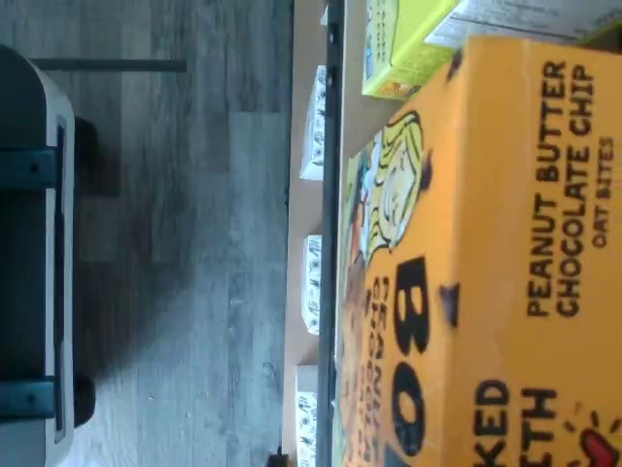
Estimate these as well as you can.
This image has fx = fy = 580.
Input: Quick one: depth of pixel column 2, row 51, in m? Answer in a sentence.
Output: The range from the camera to pixel column 2, row 51 is 0.625 m.
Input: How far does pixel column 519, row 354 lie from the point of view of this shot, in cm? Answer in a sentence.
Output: Along the camera's viewing axis, pixel column 519, row 354 is 10.6 cm out.
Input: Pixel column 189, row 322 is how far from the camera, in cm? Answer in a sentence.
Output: Pixel column 189, row 322 has a depth from the camera of 96.3 cm.
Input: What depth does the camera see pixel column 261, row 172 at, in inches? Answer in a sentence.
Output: Relative to the camera, pixel column 261, row 172 sits at a depth of 38.6 in.
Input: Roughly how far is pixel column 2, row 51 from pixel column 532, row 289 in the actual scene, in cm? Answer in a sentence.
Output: The 3D distance between pixel column 2, row 51 and pixel column 532, row 289 comes to 67.4 cm.
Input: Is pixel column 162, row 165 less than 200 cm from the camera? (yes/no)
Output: Yes
